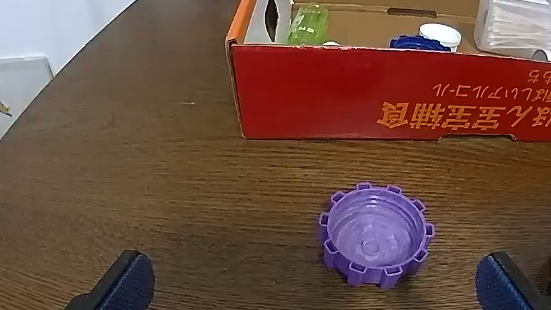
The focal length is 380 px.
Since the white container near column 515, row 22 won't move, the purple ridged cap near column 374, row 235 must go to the right in the image to meet it.
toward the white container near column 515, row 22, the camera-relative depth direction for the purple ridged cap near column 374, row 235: farther
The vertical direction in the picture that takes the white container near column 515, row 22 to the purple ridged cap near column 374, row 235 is down.
